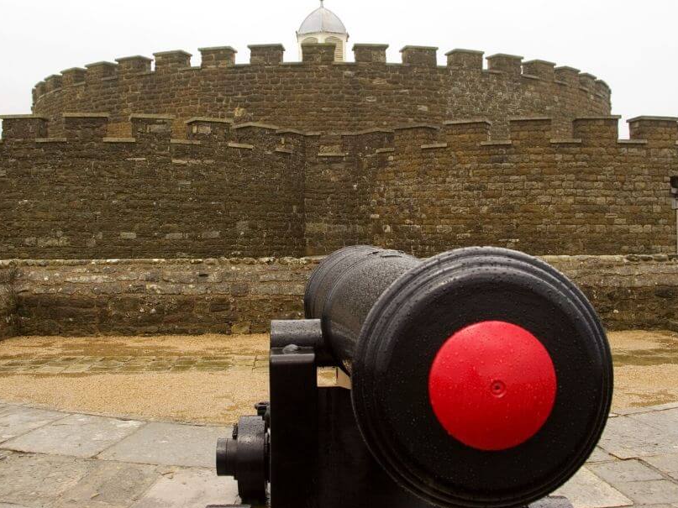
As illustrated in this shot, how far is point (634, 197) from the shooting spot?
13.5 m

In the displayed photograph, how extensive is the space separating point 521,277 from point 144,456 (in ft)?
8.84

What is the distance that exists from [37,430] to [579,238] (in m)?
11.9

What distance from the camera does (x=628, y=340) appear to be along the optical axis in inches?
318

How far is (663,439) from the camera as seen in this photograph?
383 centimetres

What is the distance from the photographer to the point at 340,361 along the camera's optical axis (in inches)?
89.4

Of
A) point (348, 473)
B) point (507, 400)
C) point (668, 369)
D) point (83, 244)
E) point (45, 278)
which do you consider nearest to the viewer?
point (507, 400)

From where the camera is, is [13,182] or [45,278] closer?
[45,278]

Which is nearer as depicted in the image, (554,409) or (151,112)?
(554,409)

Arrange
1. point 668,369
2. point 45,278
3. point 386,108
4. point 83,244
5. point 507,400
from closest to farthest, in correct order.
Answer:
point 507,400 < point 668,369 < point 45,278 < point 83,244 < point 386,108

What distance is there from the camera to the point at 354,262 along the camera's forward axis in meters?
2.53

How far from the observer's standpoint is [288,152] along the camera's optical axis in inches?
583

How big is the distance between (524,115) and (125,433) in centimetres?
1722

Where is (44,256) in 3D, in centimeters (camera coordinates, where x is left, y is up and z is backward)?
(594, -5, -1264)

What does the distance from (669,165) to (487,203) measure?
13.2ft

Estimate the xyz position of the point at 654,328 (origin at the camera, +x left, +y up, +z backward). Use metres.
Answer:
(-4.43, -1.05, -8.91)

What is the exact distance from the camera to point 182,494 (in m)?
2.94

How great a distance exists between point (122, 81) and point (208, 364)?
14.0 metres

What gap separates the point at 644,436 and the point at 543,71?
17221mm

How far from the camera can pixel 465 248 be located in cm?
150

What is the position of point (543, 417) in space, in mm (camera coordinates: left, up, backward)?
(-438, -352, -1361)

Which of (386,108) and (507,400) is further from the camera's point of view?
(386,108)

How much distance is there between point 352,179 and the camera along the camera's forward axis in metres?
15.2
